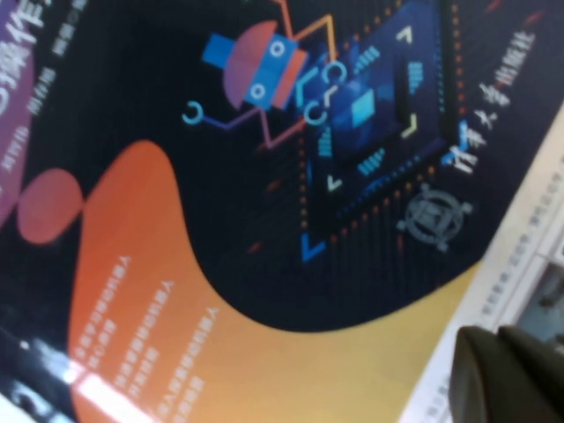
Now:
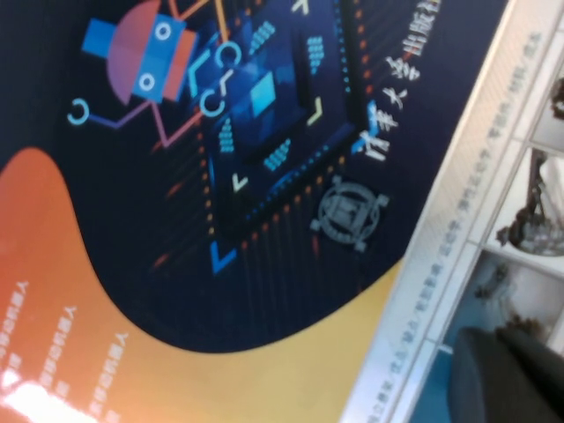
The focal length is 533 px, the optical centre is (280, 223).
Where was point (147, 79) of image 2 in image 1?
[258, 89]
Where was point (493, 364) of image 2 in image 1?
on the gripper
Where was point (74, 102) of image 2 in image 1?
[189, 104]
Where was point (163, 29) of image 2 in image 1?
[277, 47]
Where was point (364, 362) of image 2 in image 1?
[430, 356]
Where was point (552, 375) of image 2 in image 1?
on the gripper
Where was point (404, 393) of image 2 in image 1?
hidden
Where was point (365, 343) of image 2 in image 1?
[432, 338]
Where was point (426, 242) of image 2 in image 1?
[497, 252]
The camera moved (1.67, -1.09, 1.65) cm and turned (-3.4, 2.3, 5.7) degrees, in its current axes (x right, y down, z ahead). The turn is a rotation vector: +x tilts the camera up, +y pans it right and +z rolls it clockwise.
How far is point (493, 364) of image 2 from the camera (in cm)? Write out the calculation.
Match in image 1: it moves with the camera, so can't triangulate
Depth ≈ 9.7 cm
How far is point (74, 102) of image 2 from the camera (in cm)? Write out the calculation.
Match in image 1: (189, 104)
Lens distortion: small
With the camera's turn undone = (189, 104) rotated by (3.4, -2.3, -5.7) degrees = (152, 80)
Disparity in x = 152 − 74 = 78 px
Pixels from centre = 152 − 280 = -128 px
Depth = (focal length × move right − pixels from centre × move ahead) / disparity = (533 × 1.67 − (-128) × 1.65) / 78 = (890.11 − (-211.2)) / 78 = 1101.31 / 78 = 14.1 cm
